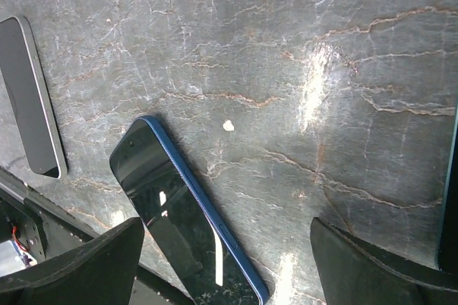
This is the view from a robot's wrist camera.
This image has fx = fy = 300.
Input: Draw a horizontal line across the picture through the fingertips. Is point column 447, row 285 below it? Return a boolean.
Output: true
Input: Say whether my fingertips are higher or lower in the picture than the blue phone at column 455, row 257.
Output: higher
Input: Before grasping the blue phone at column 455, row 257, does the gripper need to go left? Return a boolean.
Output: false
